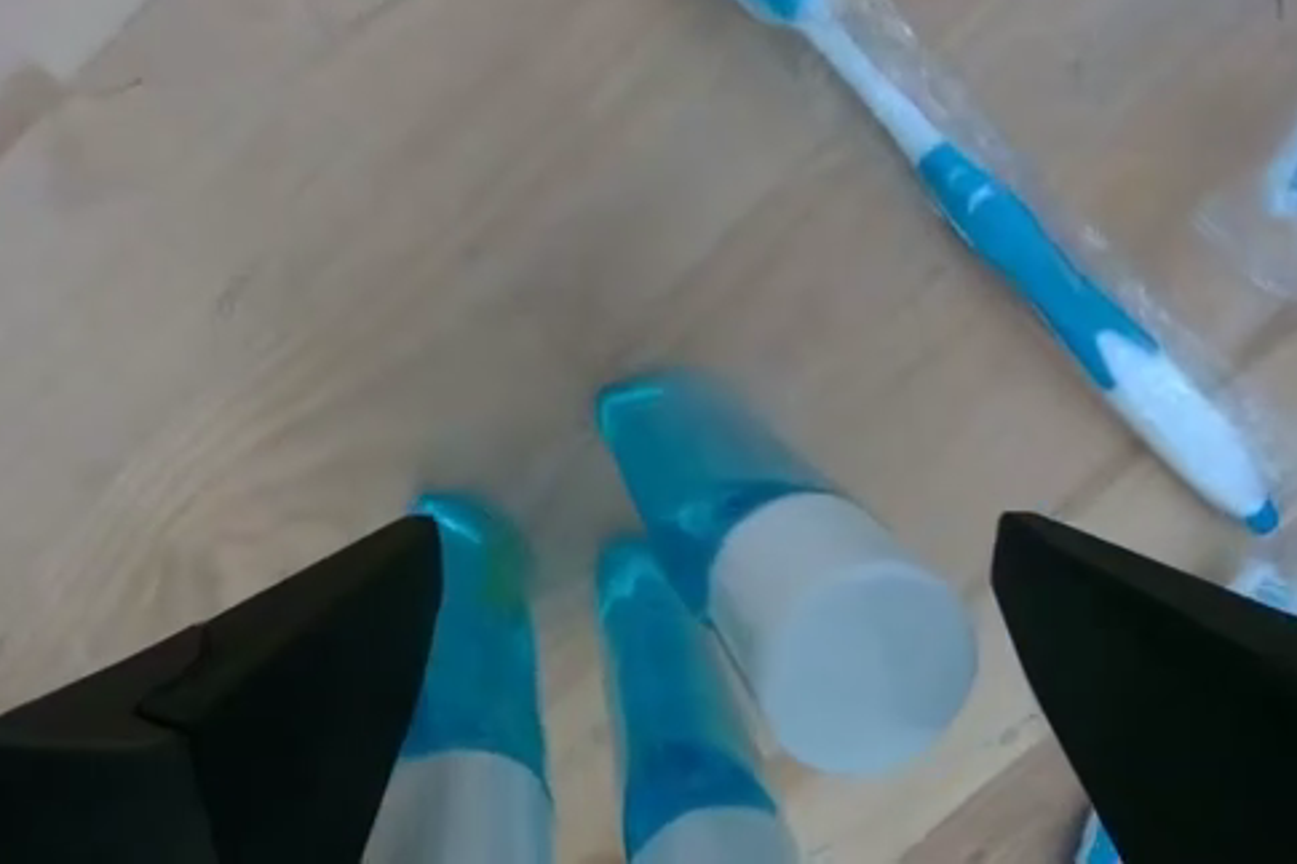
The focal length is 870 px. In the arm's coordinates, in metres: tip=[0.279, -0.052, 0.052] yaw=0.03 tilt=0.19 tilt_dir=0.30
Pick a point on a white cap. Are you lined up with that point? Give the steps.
White cap: at (843, 624)
Going straight down, the gripper lands at: (713, 541)
Error right in the image: about 0.004 m
Error up in the image: about 0.007 m (measured parallel to the ground, though from here the point appears below the landing spot)
Image right, in the arm's axes = (cos(yaw), sin(yaw)) = (cos(0.03), sin(0.03)) = (1.000, 0.030)
Image up, in the arm's axes = (-sin(yaw), cos(yaw)) = (-0.030, 1.000)
Move = error right * image right + error up * image up = 0.004 * (1.000, 0.030) + 0.007 * (-0.030, 1.000) = (0.004, 0.007) m
Target = tip + move = (0.279, -0.052) + (0.004, 0.007) = (0.283, -0.045) m
Length of the move = sqrt(0.004^2 + 0.007^2) = 0.008 m
Lined up (within 0.02 m)? 0.008 < 0.02, so yes
